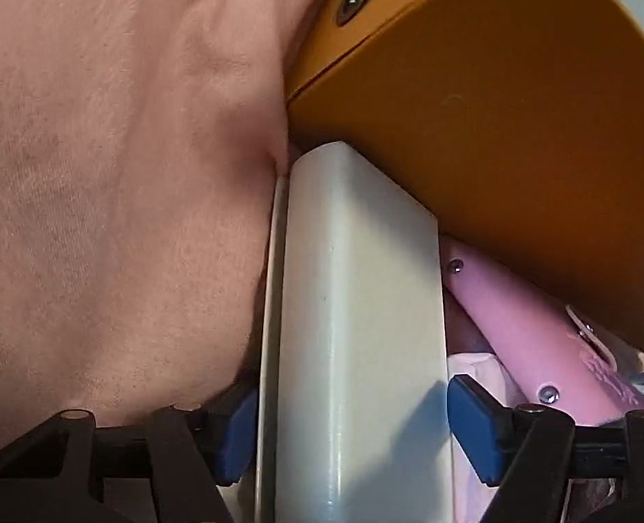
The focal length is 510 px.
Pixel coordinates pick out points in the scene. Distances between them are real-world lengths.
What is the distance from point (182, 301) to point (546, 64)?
10.4cm

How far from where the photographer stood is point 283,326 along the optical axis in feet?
0.45

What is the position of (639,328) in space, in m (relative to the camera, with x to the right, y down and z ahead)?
(0.166, 0.035, 0.232)

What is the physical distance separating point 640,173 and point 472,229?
7.6cm

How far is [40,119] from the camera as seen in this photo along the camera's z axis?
70 millimetres

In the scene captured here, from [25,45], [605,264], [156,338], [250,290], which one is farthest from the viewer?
[605,264]

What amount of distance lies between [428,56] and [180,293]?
8.4 centimetres

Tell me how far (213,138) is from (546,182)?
10.2 centimetres

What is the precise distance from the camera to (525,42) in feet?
0.34

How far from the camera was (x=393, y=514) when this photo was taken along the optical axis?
11.8cm

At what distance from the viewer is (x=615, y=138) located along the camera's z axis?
11.9cm

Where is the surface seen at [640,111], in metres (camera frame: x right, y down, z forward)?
(0.079, -0.038, 0.106)

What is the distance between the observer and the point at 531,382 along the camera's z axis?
6.25 inches

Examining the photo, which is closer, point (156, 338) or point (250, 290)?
point (156, 338)

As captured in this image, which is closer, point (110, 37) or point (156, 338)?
point (110, 37)

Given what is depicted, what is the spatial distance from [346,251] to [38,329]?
8.6cm

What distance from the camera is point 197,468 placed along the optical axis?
7.6 cm

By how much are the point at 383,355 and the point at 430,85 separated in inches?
2.92

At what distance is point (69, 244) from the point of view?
83mm

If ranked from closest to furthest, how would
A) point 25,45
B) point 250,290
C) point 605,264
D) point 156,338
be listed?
point 25,45 < point 156,338 < point 250,290 < point 605,264

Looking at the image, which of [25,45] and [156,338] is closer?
[25,45]

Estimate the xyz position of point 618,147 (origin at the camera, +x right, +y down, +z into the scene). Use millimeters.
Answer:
(81, -32, 122)

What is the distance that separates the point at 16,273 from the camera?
2.82 inches
